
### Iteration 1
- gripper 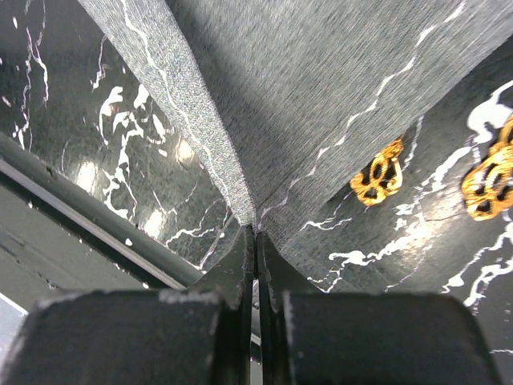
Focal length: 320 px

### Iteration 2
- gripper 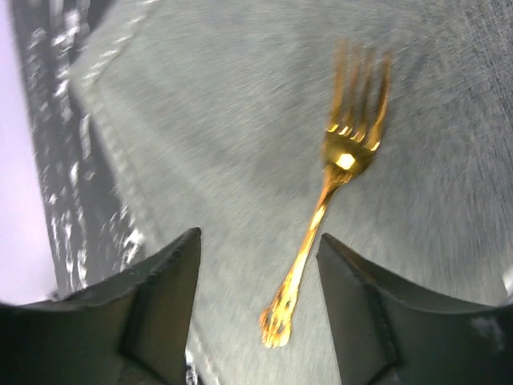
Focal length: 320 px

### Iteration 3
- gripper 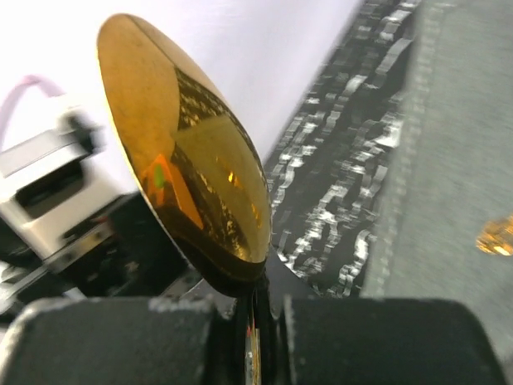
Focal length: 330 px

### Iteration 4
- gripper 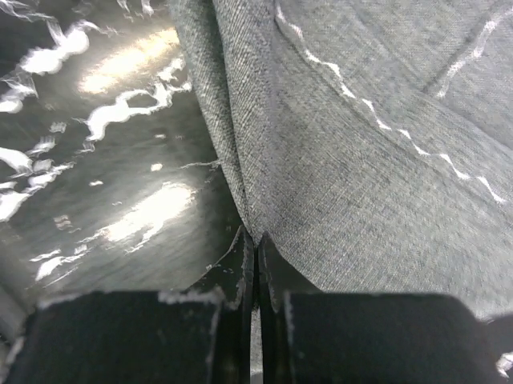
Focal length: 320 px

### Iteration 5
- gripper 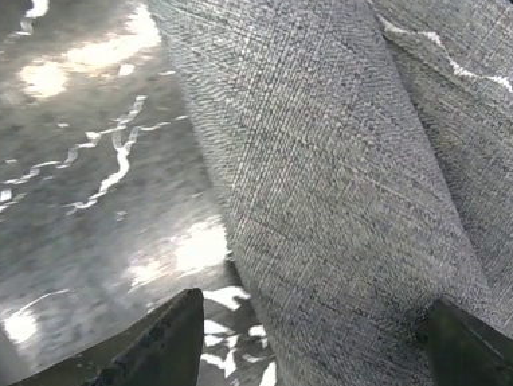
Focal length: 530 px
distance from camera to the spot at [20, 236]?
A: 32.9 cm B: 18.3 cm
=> B
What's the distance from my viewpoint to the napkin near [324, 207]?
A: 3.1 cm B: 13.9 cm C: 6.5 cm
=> B
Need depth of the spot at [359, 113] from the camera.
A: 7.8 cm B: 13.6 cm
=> B
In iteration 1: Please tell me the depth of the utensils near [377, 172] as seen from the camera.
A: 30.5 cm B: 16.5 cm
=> B
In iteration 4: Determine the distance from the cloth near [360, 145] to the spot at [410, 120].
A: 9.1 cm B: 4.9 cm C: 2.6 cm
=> C
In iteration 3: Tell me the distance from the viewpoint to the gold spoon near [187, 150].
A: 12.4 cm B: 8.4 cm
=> B
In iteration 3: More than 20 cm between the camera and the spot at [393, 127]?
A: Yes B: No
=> A
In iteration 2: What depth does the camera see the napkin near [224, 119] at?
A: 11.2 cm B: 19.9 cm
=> B
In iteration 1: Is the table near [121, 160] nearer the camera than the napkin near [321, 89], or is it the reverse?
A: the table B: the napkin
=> B
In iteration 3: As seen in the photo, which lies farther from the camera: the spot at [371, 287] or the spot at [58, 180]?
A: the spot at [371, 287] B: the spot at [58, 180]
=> A
